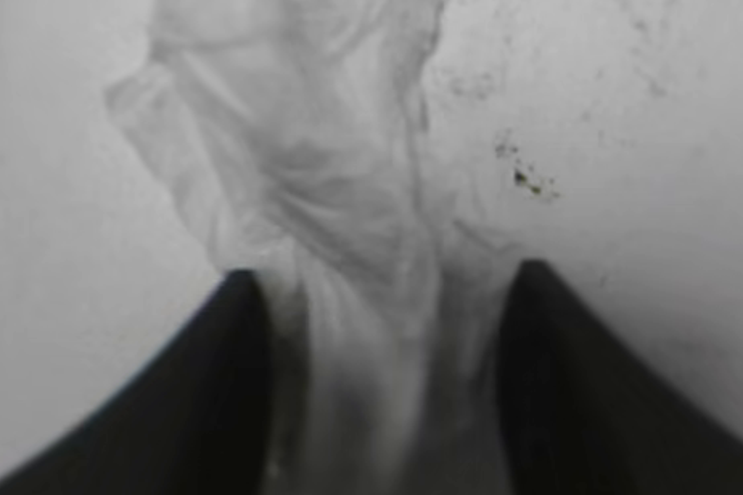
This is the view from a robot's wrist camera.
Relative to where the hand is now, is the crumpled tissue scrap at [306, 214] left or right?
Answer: left
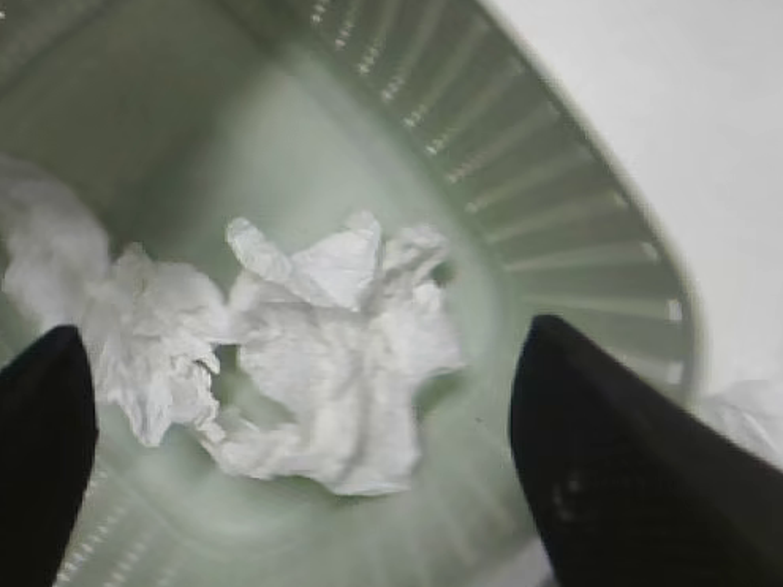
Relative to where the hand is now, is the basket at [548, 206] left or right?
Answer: right
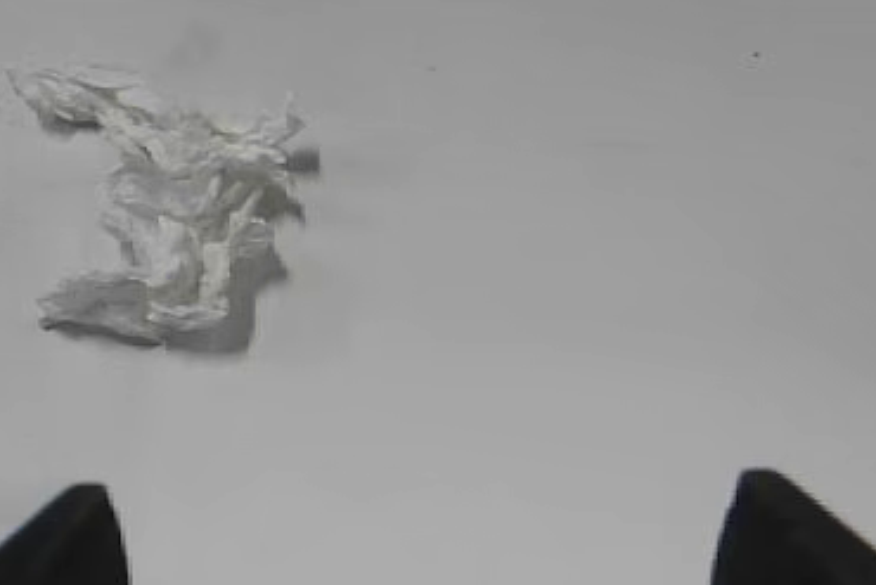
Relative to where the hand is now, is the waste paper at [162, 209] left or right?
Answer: left
